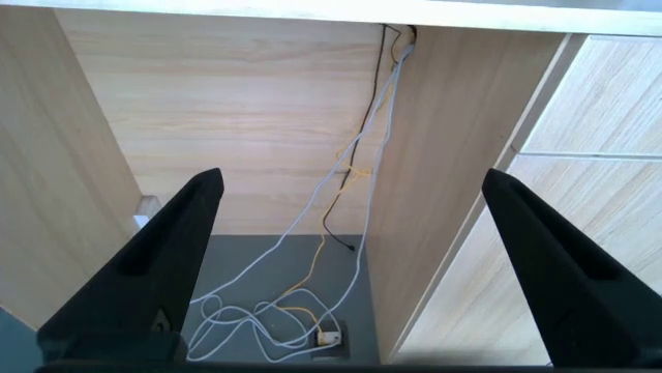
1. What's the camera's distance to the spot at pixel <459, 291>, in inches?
about 24.1 inches
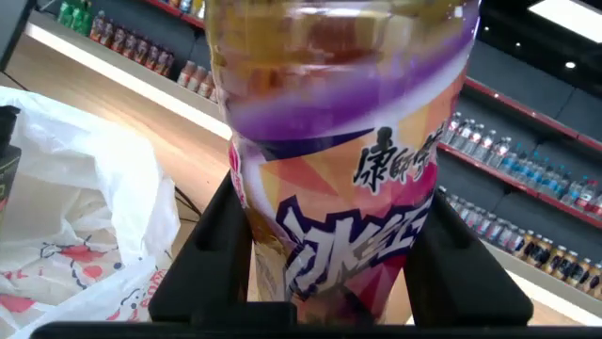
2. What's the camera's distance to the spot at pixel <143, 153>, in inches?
about 15.1 inches
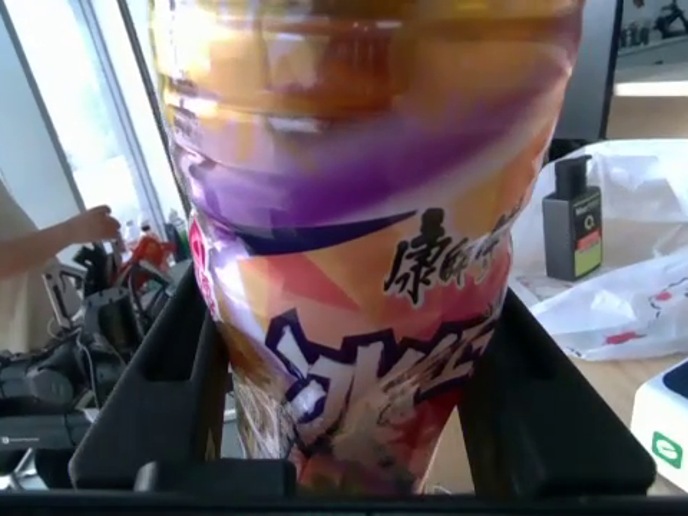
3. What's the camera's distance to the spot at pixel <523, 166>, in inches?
about 2.9 inches
